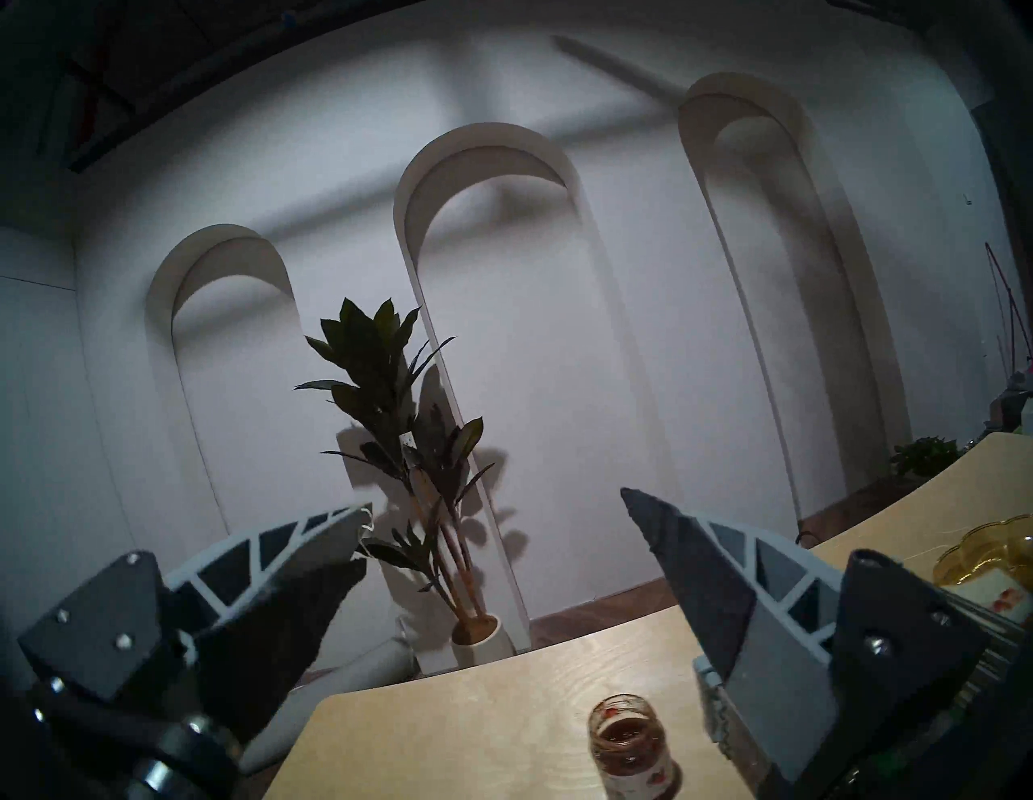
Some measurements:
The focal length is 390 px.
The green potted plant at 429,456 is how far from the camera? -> About 147.2 cm.
